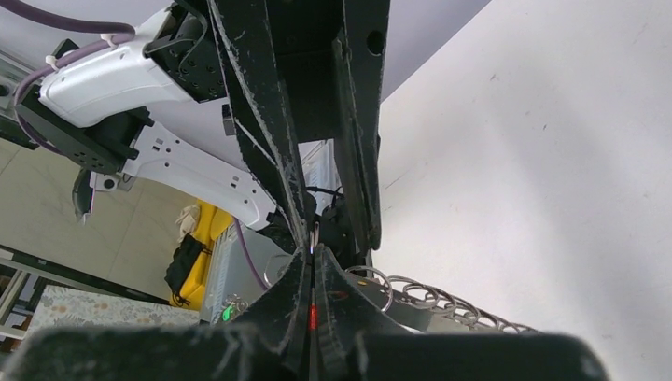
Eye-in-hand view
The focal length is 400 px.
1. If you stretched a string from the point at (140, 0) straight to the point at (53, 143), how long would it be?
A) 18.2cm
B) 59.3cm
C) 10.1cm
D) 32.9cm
D
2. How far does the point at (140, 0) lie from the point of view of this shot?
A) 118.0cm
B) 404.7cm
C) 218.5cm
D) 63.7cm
D
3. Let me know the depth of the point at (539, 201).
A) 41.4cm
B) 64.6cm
A
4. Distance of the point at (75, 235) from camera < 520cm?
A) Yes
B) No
A
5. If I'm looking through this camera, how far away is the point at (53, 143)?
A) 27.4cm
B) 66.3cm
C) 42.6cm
C
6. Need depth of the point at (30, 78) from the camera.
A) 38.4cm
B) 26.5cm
A
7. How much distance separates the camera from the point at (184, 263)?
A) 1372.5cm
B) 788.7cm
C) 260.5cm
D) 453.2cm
C
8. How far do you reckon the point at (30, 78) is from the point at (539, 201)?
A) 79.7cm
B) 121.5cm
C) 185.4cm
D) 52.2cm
D
